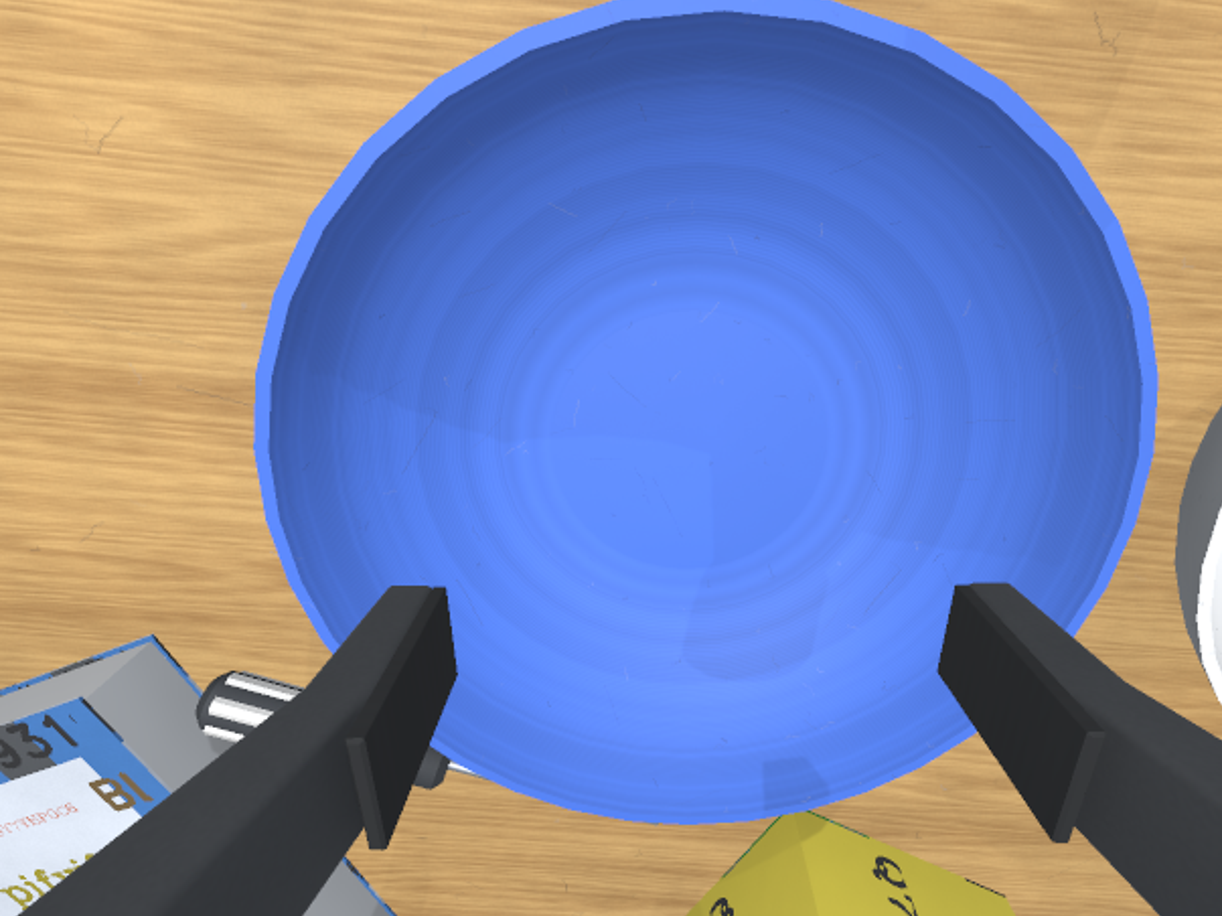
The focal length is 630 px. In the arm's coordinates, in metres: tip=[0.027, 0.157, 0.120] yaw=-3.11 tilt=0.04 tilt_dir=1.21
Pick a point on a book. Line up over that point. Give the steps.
Book: pixel (122, 773)
Going straight down, the gripper lands at: (681, 477)
Gap right in the picture ≈ -0.169 m
Gap up in the picture ≈ -0.087 m
Picture right, in the arm's axes = (cos(yaw), sin(yaw)) = (cos(-3.11), sin(-3.11)) = (-1.000, -0.032)
Picture up, in the arm's axes = (-sin(yaw), cos(yaw)) = (0.032, -1.000)
Move = gap right × picture right + gap up × picture up = -0.169 × (-1.000, -0.032) + (-0.087) × (0.032, -1.000) = (0.166, 0.092) m
Target = tip + move = (0.027, 0.157) + (0.166, 0.092) = (0.193, 0.249) m
Length of the move = √(0.166² + 0.092²) = 0.190 m
Lined up already (within 0.02 m)? 0.190 ≥ 0.02, so no
